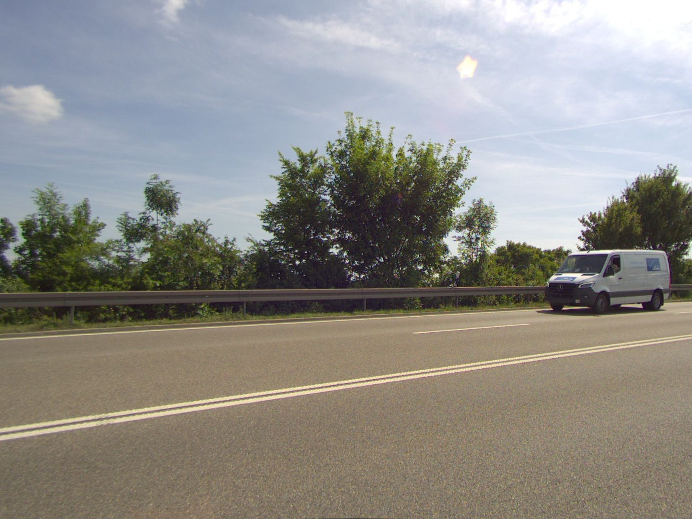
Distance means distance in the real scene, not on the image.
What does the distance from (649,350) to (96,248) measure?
574 inches

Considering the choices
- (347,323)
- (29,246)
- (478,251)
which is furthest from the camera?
(478,251)

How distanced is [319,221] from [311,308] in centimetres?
325

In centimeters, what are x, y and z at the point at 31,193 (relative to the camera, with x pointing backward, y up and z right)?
(-1253, 184, -907)

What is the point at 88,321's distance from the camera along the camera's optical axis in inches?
465

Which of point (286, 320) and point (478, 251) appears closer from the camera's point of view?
point (286, 320)

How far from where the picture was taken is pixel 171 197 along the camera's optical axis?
1354 centimetres

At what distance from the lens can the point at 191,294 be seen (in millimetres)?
11330

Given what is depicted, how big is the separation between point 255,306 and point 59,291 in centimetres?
571

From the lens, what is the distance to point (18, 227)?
1304 centimetres

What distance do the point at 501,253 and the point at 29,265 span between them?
66.6ft

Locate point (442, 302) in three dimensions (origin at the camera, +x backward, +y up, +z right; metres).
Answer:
(-18.32, -1.77, 4.19)

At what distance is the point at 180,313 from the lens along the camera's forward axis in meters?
13.2

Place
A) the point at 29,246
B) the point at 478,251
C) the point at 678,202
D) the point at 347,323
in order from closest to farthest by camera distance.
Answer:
the point at 347,323 < the point at 29,246 < the point at 478,251 < the point at 678,202

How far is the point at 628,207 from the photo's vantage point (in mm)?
26760

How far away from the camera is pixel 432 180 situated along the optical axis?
60.0 ft

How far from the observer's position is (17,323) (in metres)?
9.76

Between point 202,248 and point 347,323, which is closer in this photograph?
point 347,323

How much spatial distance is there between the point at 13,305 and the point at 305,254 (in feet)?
30.7

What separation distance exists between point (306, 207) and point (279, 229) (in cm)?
231

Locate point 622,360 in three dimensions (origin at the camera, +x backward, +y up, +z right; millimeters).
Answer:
(-6764, -1567, 4474)

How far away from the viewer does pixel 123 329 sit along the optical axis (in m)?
9.77

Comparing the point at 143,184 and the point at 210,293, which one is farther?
the point at 143,184
